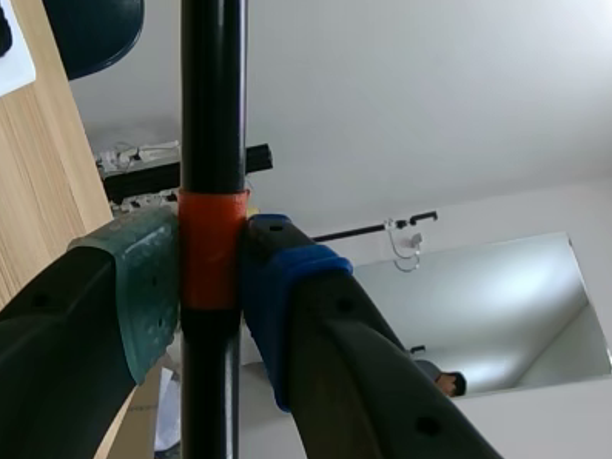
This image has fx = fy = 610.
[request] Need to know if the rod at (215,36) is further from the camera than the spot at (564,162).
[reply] No.
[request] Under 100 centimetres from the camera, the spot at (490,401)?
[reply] No.
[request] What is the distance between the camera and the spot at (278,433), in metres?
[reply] 2.423 metres, roughly.
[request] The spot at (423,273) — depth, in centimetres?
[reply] About 271.6 centimetres from the camera.
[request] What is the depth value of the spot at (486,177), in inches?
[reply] I'd estimate 102.4 inches.
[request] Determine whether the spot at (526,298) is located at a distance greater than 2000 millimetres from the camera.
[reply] Yes.
